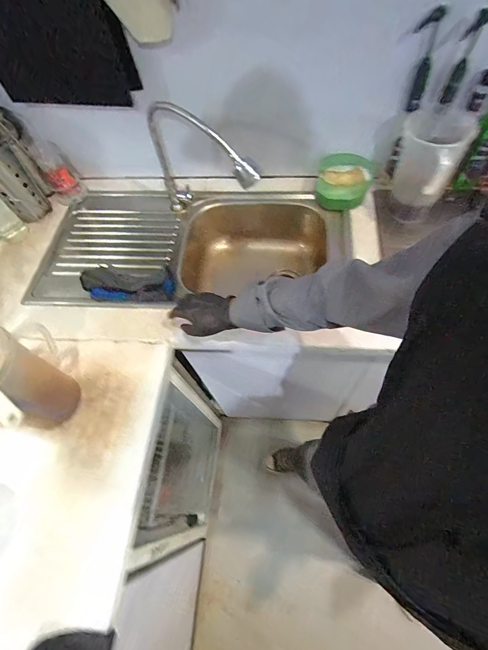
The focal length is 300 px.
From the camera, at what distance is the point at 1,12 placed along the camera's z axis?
2.348 feet

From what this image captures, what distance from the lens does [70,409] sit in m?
0.654

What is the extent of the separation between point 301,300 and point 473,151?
0.709 metres

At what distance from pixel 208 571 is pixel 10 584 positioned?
0.891 metres

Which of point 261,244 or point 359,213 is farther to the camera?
point 261,244

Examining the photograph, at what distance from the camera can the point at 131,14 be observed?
0.655m

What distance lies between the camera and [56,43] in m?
0.755

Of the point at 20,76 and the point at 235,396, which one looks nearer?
the point at 20,76

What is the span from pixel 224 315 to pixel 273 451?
3.372 ft

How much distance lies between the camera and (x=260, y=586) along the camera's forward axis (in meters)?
1.194

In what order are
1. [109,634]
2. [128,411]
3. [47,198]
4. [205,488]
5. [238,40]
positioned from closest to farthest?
[109,634]
[128,411]
[238,40]
[47,198]
[205,488]

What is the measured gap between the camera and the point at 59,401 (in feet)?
2.065

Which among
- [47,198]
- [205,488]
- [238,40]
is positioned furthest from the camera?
[205,488]

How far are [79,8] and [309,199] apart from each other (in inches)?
24.93

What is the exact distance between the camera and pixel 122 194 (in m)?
1.024

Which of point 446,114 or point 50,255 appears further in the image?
point 50,255

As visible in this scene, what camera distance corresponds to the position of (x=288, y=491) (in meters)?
1.383

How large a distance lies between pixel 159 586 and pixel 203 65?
5.482 feet

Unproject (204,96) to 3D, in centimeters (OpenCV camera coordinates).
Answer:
(-10.7, -65.1, 93.2)

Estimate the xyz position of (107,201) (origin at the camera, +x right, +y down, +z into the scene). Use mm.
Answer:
(-425, -383, 1022)

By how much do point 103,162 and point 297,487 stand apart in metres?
1.499

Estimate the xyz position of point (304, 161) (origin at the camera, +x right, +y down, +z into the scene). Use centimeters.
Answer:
(19.9, -51.9, 100.3)

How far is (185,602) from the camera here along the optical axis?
1.104 m
